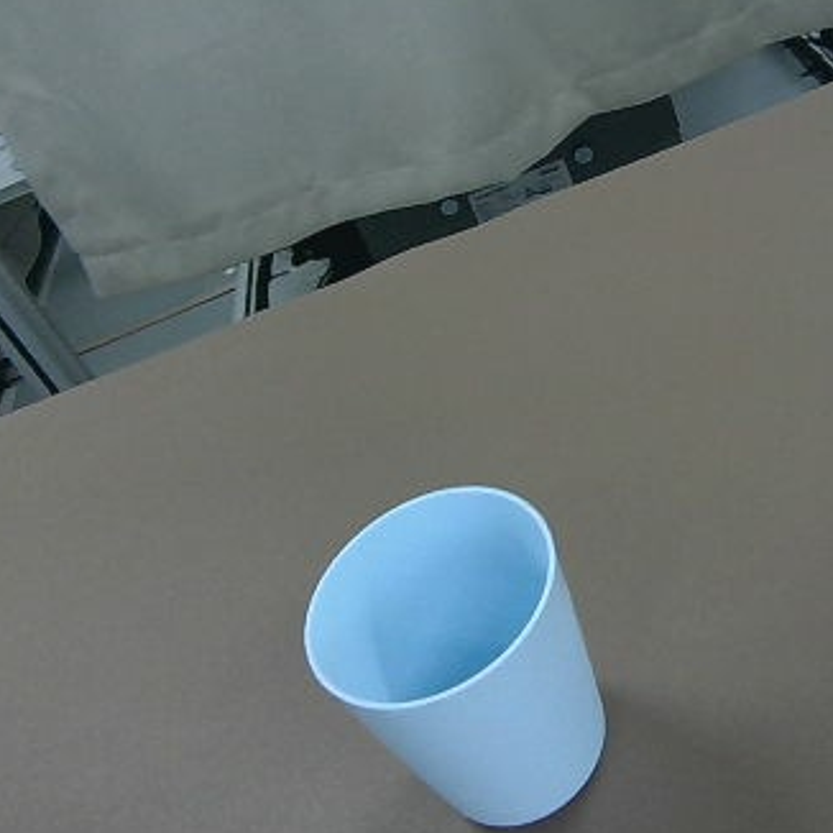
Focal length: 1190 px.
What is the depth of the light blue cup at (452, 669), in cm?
35.5
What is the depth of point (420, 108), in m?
1.208
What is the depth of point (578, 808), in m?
0.360
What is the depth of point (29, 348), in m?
1.291
